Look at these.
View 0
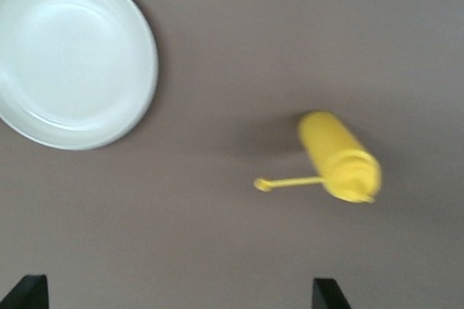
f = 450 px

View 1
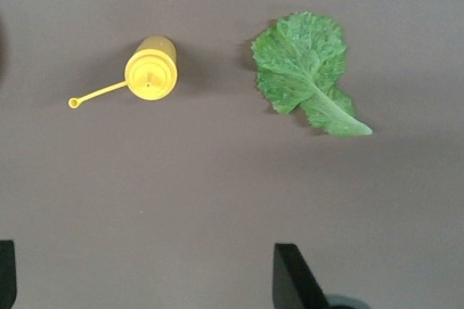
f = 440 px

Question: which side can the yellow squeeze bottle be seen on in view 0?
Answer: right

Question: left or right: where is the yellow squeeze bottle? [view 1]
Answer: left

